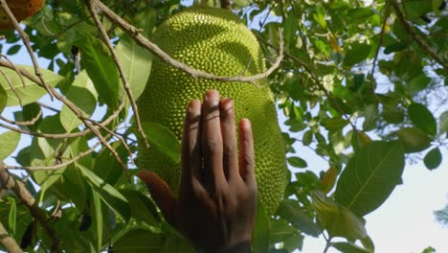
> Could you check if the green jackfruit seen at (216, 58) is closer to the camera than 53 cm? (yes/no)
No.
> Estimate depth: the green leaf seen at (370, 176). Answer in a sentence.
The depth is 93.2 cm.
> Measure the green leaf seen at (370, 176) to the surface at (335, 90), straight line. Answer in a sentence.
The distance is about 73.9 cm.
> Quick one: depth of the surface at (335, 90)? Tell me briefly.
166.1 cm, roughly.
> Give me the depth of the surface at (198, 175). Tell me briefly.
91.3 cm, roughly.
